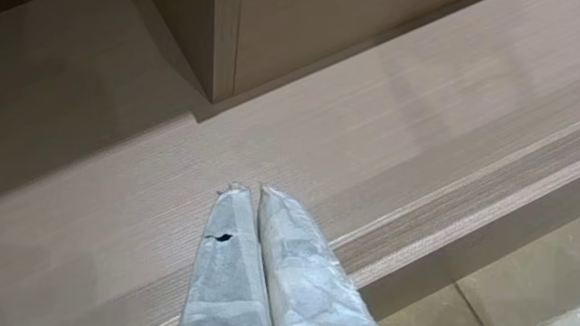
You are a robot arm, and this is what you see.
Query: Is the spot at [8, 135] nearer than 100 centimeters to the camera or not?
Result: yes
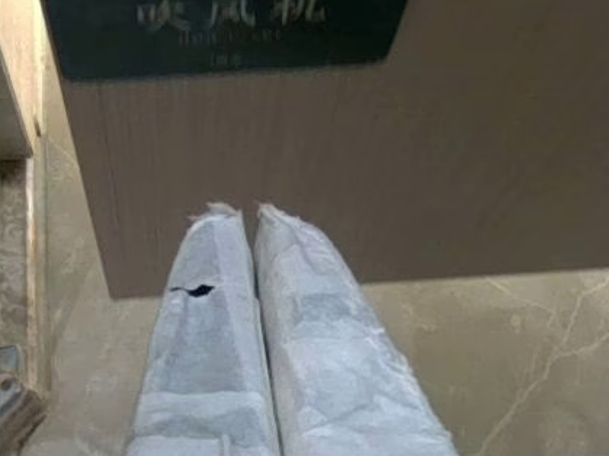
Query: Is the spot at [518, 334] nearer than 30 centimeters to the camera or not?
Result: no
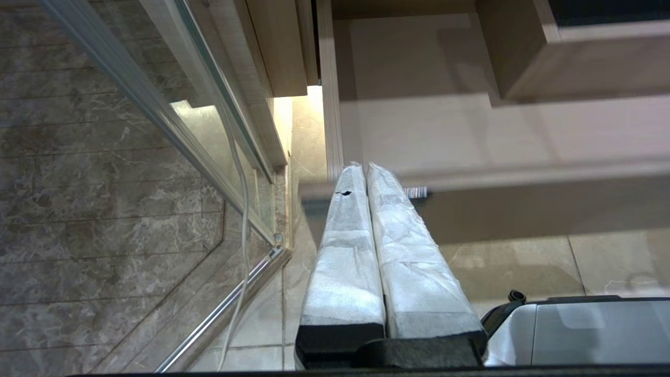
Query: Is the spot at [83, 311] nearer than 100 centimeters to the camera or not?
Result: yes
